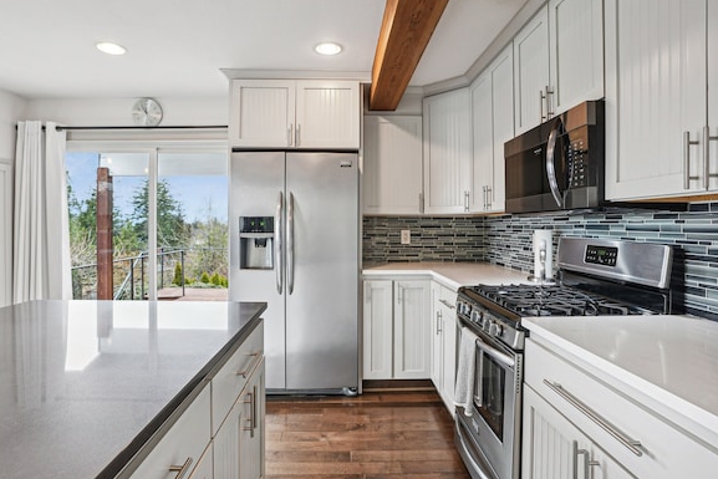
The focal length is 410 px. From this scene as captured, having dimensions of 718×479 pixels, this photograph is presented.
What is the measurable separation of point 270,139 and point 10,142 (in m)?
2.43

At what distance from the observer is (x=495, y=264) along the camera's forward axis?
3389 mm

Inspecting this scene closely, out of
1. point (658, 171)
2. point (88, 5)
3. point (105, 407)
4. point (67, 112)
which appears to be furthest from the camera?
point (67, 112)

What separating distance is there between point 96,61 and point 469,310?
2982mm

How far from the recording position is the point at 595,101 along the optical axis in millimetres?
1550

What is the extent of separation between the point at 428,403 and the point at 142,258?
2801 millimetres

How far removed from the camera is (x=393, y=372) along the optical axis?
10.1 ft

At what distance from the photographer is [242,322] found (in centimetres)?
138

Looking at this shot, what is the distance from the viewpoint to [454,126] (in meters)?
3.16

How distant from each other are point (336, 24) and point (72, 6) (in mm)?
1396

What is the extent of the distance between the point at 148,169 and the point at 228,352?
3127 millimetres

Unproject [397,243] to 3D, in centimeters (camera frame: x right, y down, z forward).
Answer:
(34, 3, 360)

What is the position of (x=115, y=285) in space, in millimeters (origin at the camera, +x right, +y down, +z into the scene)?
(-2273, 427, 3788)

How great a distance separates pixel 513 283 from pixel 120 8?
262 cm

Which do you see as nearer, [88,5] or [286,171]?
[88,5]

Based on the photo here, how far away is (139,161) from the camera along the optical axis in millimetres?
3740

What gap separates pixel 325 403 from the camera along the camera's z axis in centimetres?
289

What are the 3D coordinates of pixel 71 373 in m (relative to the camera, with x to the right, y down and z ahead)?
(-0.62, 0.29, 0.88)

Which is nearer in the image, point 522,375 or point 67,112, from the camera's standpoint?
point 522,375

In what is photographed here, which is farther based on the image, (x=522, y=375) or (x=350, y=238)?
(x=350, y=238)

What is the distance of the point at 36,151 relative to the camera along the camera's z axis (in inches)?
139

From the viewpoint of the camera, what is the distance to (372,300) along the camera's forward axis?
3064mm

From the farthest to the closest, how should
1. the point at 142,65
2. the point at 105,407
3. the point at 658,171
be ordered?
the point at 142,65
the point at 658,171
the point at 105,407
